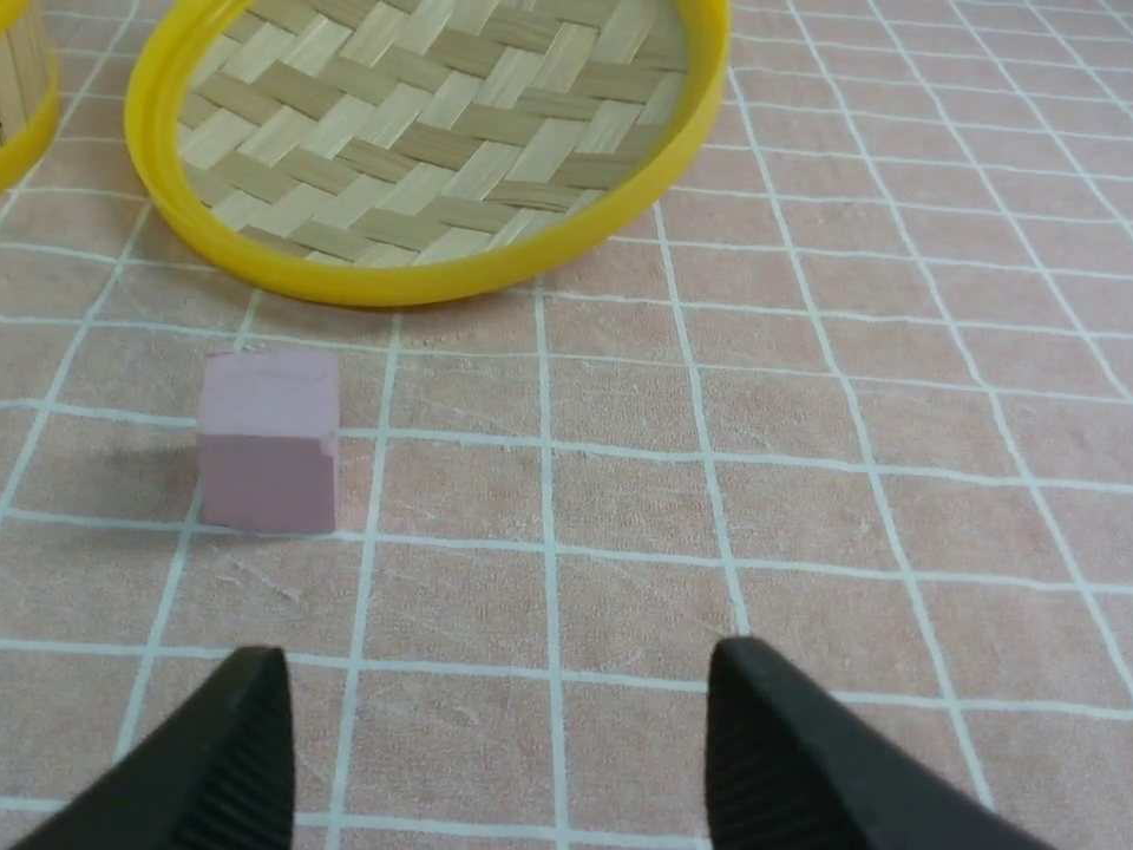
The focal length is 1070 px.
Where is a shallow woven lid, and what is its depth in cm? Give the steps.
Position in the image: (408, 128)
Edges: (178, 133), (663, 133)
Size in the image = 663 − 178 = 485 px
True size ≈ 18.4 cm
Depth = focal length × true size ÷ size in the image = 1070 × 18.4 ÷ 485 = 40.6 cm
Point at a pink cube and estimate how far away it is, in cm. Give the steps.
Position in the image: (267, 429)
Edges: (268, 351), (268, 531)
Size in the image = 531 − 351 = 180 px
True size ≈ 4.7 cm
Depth = focal length × true size ÷ size in the image = 1070 × 4.7 ÷ 180 = 27.9 cm
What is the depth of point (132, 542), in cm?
27.7
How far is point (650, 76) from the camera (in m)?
0.384
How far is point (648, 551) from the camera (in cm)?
28.5
